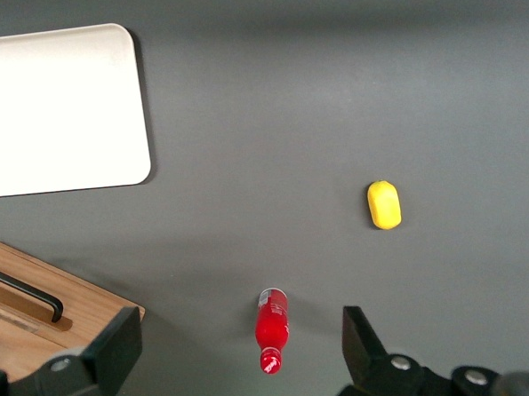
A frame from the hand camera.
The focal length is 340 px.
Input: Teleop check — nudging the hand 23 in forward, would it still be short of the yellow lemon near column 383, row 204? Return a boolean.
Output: false
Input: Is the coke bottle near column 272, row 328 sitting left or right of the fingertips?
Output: right
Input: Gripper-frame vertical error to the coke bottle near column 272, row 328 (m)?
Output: 0.186 m down
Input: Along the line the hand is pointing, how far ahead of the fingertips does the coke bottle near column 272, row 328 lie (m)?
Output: ~0.329 m
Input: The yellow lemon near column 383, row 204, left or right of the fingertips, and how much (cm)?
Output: 20.6 cm to the right
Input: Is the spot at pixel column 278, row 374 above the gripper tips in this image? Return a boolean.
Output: false
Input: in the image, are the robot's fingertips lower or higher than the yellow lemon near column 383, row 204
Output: lower
